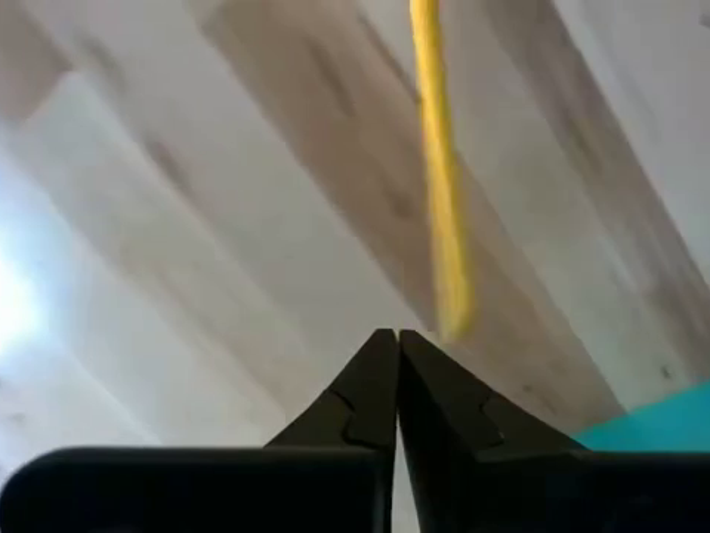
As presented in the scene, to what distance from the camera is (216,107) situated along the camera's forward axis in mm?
159

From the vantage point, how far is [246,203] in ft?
0.558

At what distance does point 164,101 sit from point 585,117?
0.135 m

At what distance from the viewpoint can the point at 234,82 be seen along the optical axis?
155 millimetres

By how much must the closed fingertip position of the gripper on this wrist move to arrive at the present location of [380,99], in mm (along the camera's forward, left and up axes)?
(42, 3, 72)

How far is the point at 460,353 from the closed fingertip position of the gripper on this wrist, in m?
0.077

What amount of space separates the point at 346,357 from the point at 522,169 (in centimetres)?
9.4

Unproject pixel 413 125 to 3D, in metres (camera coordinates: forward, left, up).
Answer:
(0.152, -0.019, 0.045)

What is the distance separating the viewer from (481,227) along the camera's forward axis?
16.1 cm

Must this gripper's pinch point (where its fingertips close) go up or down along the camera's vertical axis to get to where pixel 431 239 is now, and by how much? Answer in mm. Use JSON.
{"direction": "up", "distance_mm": 29}

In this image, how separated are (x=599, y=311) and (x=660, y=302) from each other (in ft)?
0.064

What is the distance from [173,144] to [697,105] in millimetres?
165

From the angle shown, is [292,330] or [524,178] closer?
[524,178]

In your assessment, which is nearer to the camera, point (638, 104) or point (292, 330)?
point (638, 104)

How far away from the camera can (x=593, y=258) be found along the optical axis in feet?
0.522

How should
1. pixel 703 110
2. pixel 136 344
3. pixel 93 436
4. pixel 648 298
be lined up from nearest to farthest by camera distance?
pixel 703 110 < pixel 648 298 < pixel 136 344 < pixel 93 436

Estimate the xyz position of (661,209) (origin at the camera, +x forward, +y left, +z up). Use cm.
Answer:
(15.0, -9.8, 1.8)

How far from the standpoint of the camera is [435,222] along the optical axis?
0.163 metres

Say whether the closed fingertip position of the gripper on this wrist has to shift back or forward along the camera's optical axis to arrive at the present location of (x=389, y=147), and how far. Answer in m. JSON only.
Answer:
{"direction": "forward", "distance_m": 0.047}

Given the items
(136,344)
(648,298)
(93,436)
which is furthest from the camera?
(93,436)

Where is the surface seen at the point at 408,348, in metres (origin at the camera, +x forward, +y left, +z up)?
(0.093, -0.011, -0.016)

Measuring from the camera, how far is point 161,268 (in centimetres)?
18.5

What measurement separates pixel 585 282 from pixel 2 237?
0.727ft

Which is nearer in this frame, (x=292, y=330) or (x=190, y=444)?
(x=292, y=330)

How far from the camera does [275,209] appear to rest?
0.556 ft

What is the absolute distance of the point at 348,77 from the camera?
15.0 centimetres

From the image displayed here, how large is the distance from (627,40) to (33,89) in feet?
0.629
